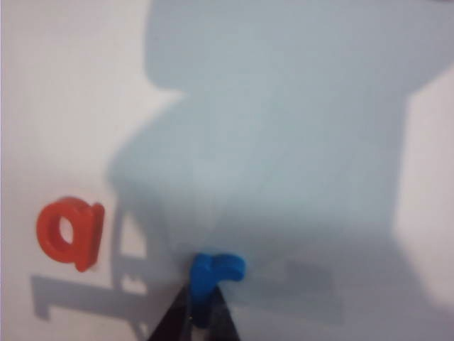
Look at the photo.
> Set the gripper width for the small orange-red rounded letter magnet located at 86,218: how wide is it (millimetres)?
Best guess: 22 mm.
